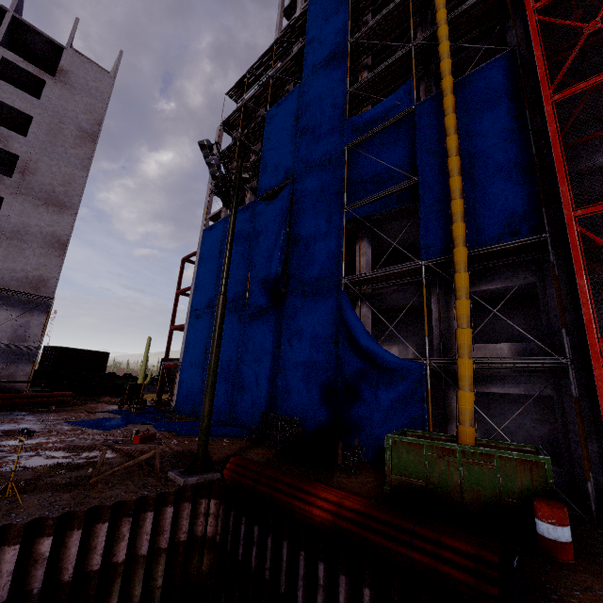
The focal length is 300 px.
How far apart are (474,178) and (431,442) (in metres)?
9.76

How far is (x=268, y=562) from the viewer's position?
665 cm

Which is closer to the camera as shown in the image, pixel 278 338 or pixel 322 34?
pixel 278 338

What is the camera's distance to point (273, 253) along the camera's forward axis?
753 inches

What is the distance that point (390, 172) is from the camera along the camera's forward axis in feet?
49.3

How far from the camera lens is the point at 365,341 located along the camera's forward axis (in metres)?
12.6

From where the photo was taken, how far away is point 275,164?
21766 millimetres

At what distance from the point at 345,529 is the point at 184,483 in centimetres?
498

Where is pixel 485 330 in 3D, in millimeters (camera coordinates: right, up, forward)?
(9398, -1466, 15383)

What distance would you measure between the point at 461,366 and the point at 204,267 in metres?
21.7

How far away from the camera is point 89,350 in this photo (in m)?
35.4

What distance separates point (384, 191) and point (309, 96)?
10.9 m

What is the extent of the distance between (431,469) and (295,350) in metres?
9.24

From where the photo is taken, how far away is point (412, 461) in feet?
26.6

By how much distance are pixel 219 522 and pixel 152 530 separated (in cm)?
163

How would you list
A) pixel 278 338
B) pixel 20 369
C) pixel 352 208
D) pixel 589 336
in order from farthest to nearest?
pixel 20 369
pixel 278 338
pixel 352 208
pixel 589 336

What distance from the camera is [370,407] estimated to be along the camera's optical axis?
40.3 feet

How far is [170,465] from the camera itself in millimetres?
10117

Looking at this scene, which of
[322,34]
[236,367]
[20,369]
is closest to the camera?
[236,367]

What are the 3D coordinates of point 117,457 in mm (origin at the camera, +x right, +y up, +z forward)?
(-6548, -5544, 10719)

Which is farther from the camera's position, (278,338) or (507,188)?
(278,338)

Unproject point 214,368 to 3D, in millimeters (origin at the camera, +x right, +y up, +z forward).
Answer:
(-2893, -2236, 10008)

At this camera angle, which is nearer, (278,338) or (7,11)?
(278,338)
